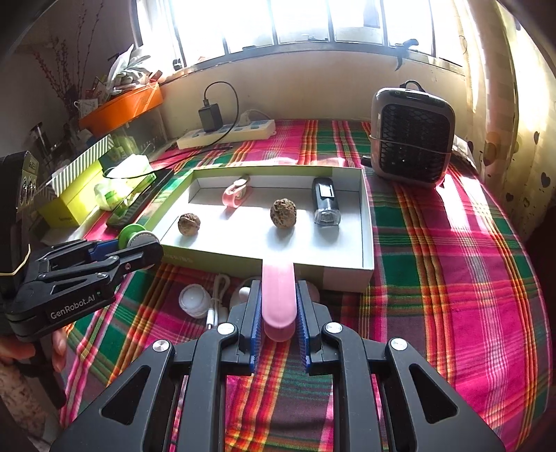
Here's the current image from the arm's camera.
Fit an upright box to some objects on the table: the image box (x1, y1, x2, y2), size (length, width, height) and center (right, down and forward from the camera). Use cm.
- white round container: [179, 284, 211, 319]; [2.8, 2.5, 1.7]; [-7.0, 6.7, 16.9] cm

